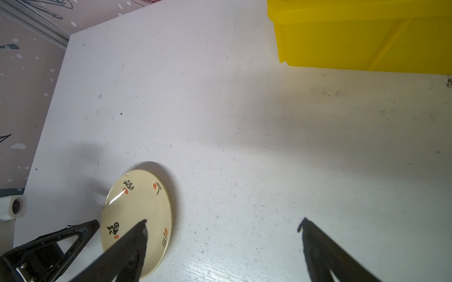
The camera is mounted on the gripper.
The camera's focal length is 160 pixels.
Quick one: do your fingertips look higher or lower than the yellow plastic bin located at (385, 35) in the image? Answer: Lower.
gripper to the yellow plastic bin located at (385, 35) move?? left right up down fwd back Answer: 13.9 cm right, 10.0 cm up and 9.6 cm forward.
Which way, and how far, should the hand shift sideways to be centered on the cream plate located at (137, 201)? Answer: 15.3 cm left.
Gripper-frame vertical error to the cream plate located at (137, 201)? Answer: 13.1 cm down.
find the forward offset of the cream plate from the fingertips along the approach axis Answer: Approximately 14.4 cm.
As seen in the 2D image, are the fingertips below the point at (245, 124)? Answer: Yes.
